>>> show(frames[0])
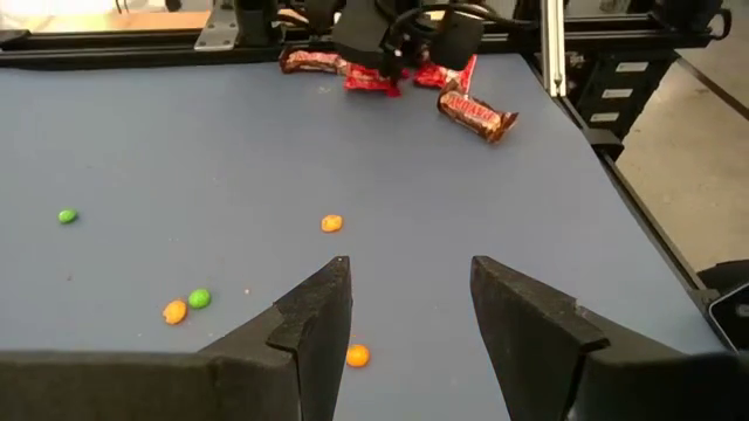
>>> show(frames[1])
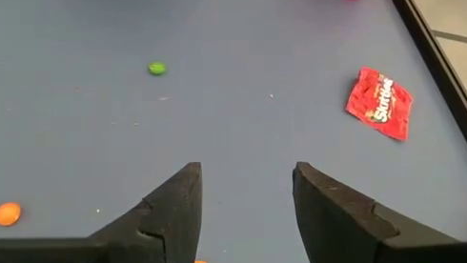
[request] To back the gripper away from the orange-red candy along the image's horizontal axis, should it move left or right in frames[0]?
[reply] right
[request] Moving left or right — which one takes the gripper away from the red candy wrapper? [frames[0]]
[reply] left
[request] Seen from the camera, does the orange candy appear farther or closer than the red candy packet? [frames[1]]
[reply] closer
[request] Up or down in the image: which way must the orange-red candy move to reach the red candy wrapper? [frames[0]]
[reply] up
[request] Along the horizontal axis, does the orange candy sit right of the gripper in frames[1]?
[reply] No
